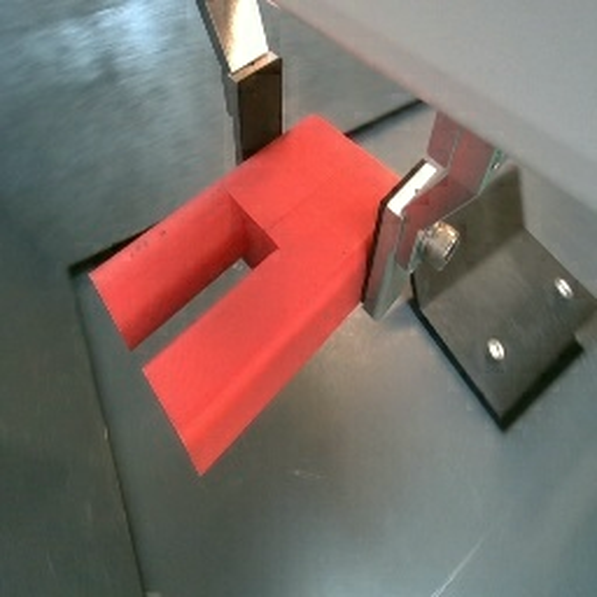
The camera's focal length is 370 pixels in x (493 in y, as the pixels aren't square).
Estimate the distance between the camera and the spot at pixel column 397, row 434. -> The distance from the camera to the spot at pixel column 397, row 434 comes out to 8.7 inches.
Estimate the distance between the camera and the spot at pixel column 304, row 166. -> The distance from the camera to the spot at pixel column 304, row 166 comes out to 5.5 inches.
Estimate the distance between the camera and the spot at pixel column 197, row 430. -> The distance from the camera to the spot at pixel column 197, row 430 comes out to 3.6 inches.
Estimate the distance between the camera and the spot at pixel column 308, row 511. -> The distance from the camera to the spot at pixel column 308, row 511 comes out to 7.8 inches.
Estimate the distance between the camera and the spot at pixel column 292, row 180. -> The distance from the camera to the spot at pixel column 292, row 180 comes out to 5.4 inches.
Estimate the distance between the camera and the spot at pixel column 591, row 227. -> The distance from the camera to the spot at pixel column 591, row 227 comes out to 12.2 inches.
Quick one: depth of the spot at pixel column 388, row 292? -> The spot at pixel column 388, row 292 sits 4.9 inches from the camera.
